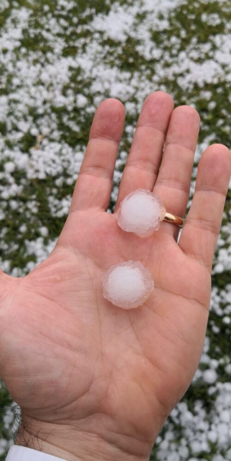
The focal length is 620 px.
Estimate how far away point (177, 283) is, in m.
0.373
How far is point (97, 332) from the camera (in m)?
0.358
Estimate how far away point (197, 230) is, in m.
0.389
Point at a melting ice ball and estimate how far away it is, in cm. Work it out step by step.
Position in the image: (128, 284)
Endpoints: (103, 292), (151, 277)
Size in pixels = √((151 − 103)² + (292 − 277)²) = 50 px
Physical size ≈ 3.0 cm
Distance from the camera = focal length × physical size / size in pixels = 620 × 3.0 / 50 = 37.2 cm
